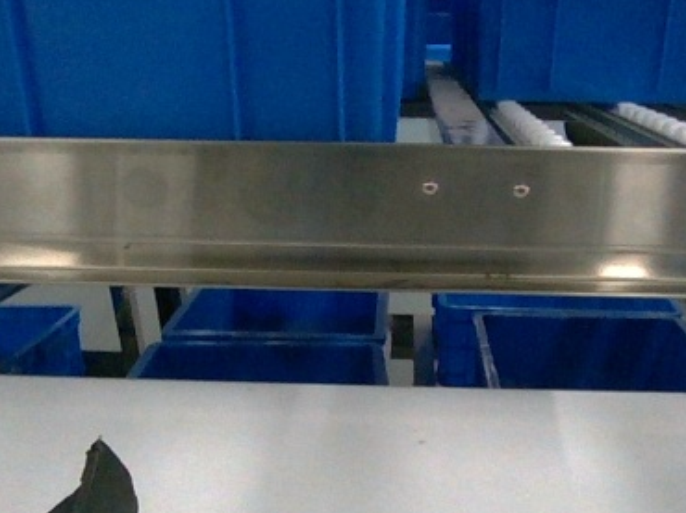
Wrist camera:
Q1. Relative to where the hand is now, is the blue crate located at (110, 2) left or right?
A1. Left.

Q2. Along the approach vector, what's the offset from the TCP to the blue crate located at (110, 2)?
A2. About 40.9 centimeters.

